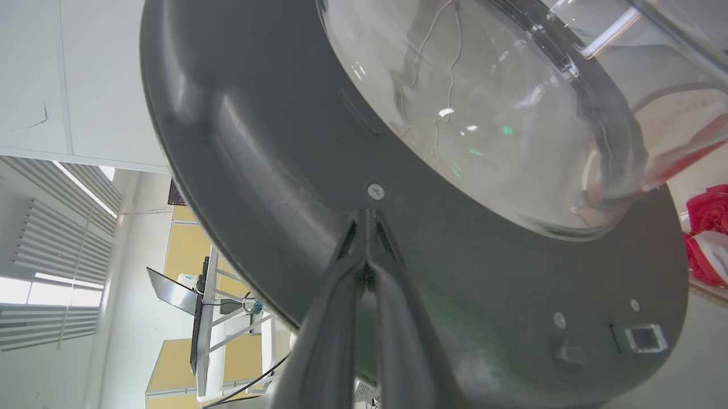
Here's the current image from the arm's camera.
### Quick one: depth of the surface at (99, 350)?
3.440 meters

